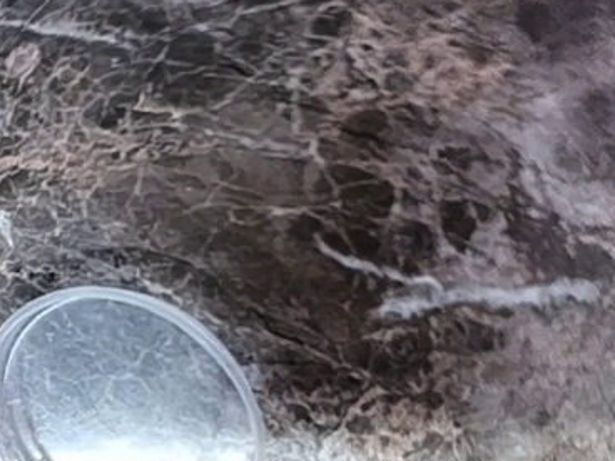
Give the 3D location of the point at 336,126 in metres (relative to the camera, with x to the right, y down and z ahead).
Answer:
(0.006, -0.020, 0.109)

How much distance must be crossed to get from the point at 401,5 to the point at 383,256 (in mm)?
49

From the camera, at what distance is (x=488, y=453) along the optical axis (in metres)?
0.117

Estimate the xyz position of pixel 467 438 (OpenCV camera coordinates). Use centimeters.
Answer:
(3.5, 4.5, 11.6)

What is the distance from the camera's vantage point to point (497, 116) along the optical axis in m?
0.107

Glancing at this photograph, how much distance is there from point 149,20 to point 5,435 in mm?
104

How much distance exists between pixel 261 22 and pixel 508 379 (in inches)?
3.51

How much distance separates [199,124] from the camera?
11.0cm

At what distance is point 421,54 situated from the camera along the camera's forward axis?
10.6 centimetres

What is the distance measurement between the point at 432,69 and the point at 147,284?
0.235ft

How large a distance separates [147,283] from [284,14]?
0.061 metres

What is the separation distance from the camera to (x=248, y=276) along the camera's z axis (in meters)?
0.113

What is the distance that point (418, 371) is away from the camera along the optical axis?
0.115m

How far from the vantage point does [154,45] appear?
0.108 meters

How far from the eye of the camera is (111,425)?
0.119 meters

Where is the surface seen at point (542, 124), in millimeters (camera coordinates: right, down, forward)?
(47, -21, 107)

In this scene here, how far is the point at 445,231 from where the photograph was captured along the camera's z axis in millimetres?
111

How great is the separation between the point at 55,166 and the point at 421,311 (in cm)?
8.1
